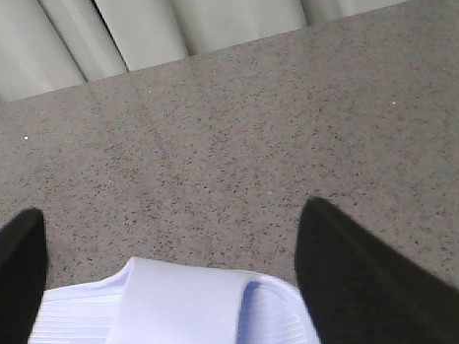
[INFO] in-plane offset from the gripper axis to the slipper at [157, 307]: left: 0.8 cm; down: 14.7 cm
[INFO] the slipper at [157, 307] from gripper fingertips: 20.1 cm
